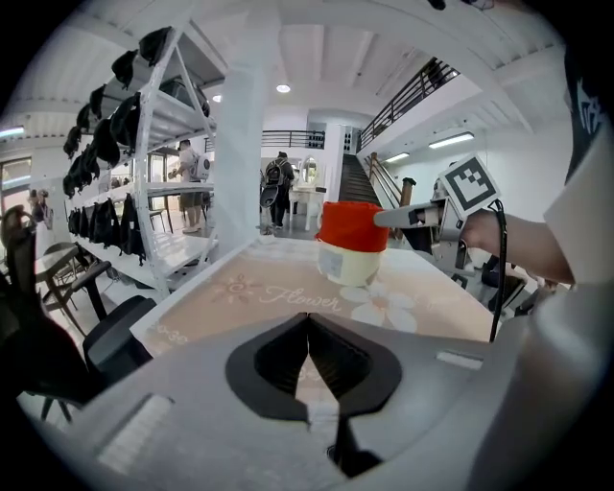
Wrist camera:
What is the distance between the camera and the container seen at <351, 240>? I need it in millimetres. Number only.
309
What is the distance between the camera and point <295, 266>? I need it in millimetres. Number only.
426
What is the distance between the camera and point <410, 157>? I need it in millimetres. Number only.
3387
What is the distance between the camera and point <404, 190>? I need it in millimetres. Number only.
2594
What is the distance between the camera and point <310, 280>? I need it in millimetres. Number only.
360
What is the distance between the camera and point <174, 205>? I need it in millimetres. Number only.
3156
